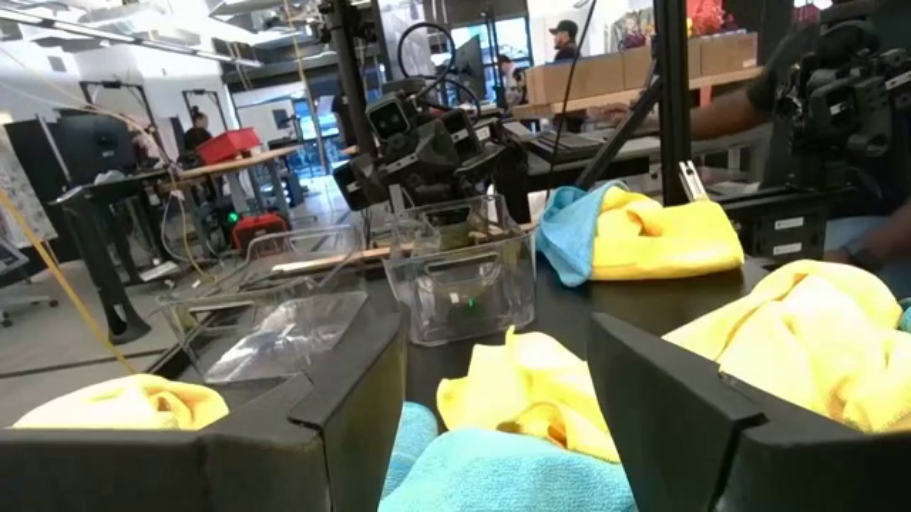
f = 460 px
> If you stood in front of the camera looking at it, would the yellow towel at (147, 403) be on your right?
yes
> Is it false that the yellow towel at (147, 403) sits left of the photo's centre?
no
